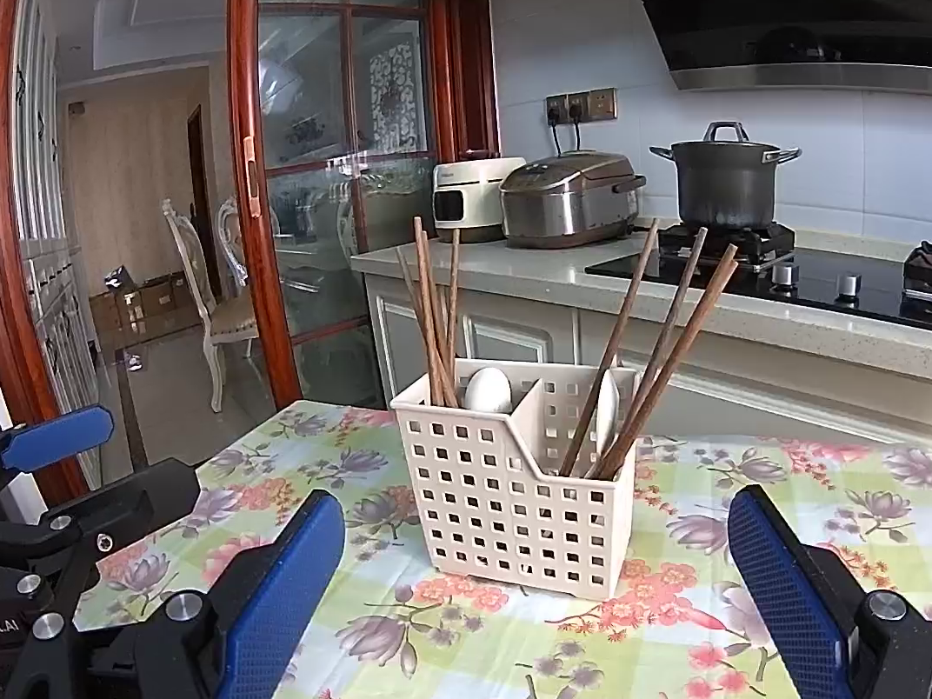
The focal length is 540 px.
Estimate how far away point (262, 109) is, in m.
1.25
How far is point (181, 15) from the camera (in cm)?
307.2
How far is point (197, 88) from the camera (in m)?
4.17
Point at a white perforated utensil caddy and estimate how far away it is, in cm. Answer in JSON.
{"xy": [497, 516], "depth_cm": 34.3}
